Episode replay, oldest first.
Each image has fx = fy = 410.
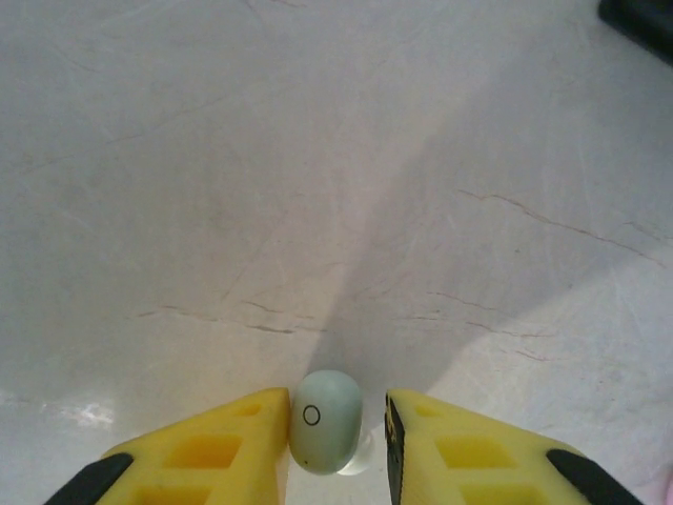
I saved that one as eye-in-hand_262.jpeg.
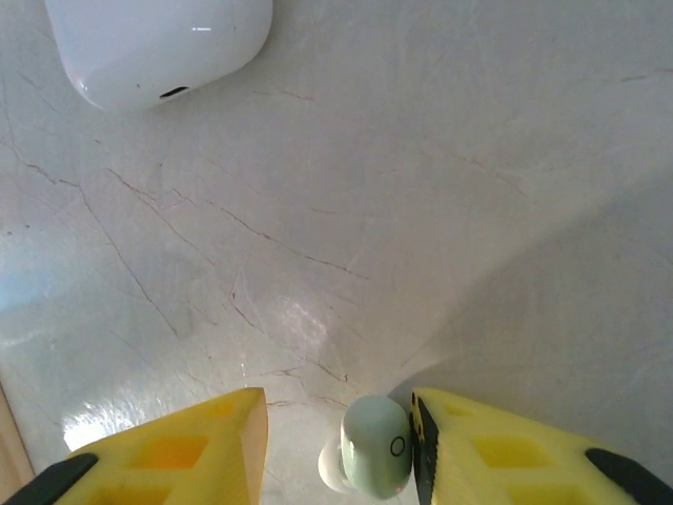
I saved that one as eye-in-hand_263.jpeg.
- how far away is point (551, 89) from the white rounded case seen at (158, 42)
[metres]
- 0.082 m.
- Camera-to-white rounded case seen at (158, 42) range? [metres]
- 0.090 m.
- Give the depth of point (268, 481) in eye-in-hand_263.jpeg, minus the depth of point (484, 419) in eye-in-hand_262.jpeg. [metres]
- 0.041 m.
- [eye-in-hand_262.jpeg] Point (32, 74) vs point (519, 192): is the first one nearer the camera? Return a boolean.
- True
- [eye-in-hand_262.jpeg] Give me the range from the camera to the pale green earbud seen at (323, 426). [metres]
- 0.086 m.
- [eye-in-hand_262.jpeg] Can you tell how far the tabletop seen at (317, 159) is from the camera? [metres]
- 0.087 m.
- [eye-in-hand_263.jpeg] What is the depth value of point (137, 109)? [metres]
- 0.108 m.
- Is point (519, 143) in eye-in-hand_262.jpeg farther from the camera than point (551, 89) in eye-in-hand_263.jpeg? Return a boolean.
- True
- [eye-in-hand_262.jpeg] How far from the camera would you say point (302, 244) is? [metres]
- 0.090 m.
